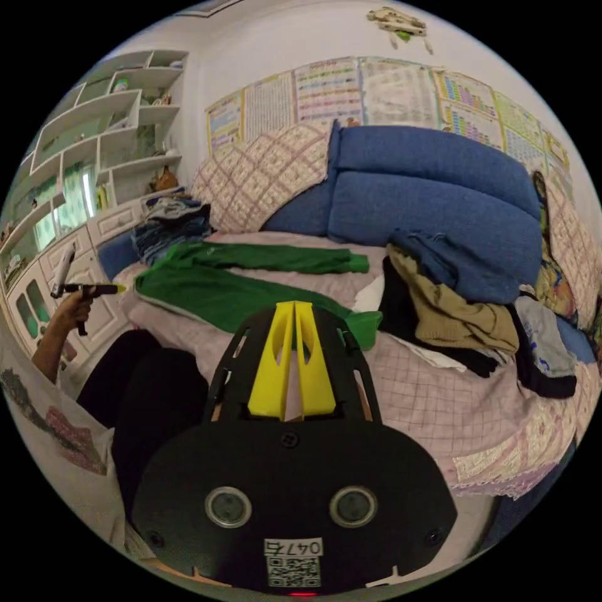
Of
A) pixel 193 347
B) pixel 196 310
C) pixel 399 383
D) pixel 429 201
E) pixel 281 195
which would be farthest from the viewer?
pixel 281 195

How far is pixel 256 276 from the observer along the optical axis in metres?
0.571

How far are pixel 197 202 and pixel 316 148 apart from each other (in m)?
0.856

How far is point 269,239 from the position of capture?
87.0 centimetres

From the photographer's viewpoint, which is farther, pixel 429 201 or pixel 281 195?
pixel 281 195

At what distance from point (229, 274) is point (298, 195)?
0.547m

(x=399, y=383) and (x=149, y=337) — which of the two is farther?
(x=149, y=337)

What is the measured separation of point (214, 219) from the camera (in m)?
1.023

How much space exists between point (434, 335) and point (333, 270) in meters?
0.365

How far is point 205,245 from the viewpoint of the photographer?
81.3 cm

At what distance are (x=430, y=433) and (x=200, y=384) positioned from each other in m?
0.423

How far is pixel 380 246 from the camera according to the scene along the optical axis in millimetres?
726

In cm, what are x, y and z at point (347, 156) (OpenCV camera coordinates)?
(22.0, -74.2, 67.7)

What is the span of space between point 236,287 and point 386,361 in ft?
1.439

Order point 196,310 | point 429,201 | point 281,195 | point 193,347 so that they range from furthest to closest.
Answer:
point 281,195 > point 429,201 > point 196,310 > point 193,347

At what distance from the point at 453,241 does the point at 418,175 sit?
42.0cm

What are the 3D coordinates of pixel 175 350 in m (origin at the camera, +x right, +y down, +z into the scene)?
(-0.303, 0.109, 0.342)

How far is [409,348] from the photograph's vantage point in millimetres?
299

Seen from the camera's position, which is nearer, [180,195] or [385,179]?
[385,179]

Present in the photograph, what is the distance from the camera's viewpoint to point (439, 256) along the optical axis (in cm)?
32.2

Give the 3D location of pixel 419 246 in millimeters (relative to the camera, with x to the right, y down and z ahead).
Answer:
(316, -156, 397)

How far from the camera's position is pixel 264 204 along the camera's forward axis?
846 millimetres

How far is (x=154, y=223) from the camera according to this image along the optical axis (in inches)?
29.16
